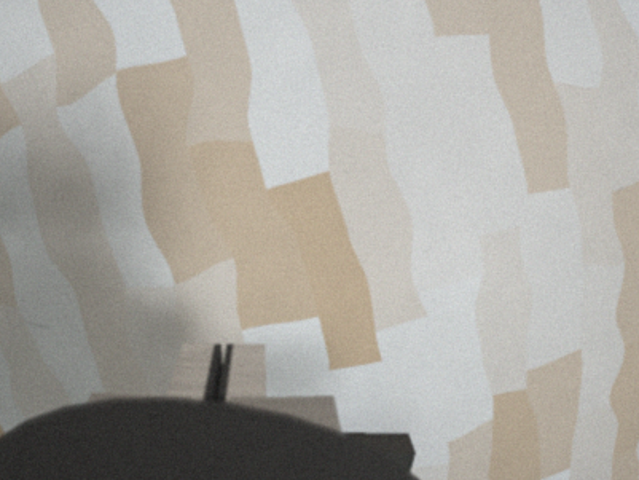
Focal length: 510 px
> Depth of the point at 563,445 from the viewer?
17.8 cm
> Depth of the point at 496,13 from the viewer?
13.5 cm
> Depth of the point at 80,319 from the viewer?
15.1 cm
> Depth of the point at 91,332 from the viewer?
15.2 cm
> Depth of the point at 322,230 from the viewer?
14.8 cm
